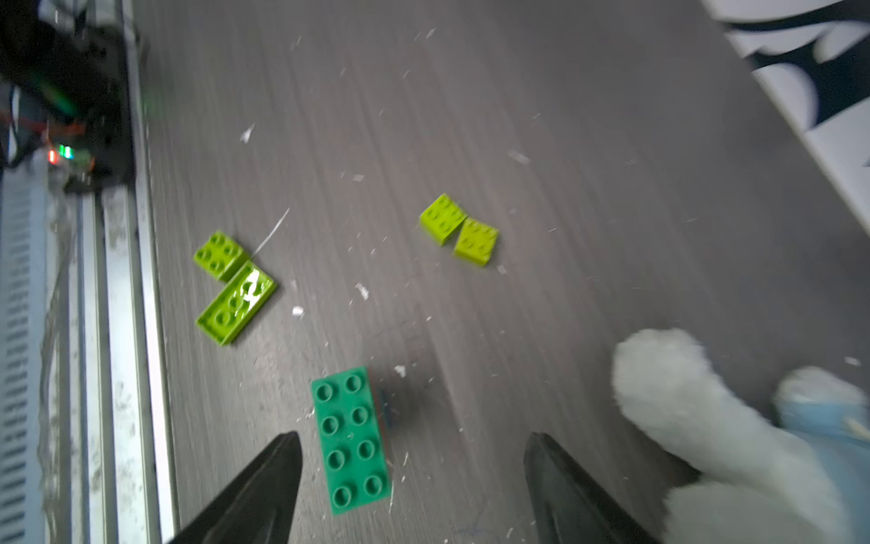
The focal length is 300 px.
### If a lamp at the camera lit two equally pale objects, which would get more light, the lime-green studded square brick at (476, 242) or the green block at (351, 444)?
the green block

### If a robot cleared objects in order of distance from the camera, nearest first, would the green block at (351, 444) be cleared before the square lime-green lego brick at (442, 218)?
yes

